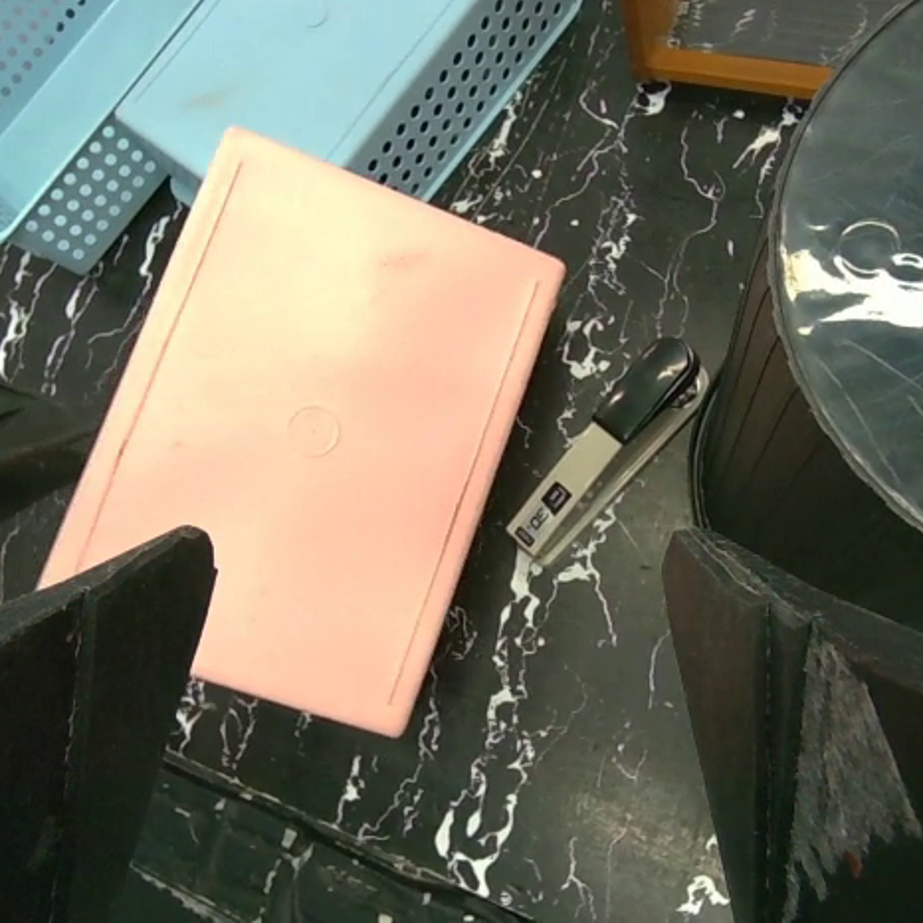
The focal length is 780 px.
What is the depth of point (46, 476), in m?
0.432
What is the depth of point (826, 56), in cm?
49.4
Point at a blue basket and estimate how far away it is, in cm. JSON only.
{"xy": [379, 72], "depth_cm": 48.8}
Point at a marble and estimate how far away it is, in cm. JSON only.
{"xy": [541, 783], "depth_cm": 44.1}
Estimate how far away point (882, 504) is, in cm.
17.7
